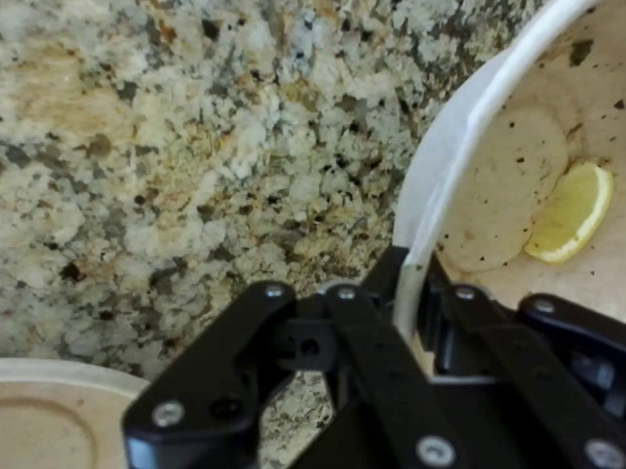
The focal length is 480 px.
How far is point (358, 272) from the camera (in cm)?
30.0
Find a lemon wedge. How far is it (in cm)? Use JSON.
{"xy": [570, 217], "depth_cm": 24.3}
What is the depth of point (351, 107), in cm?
25.3
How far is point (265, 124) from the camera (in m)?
0.237
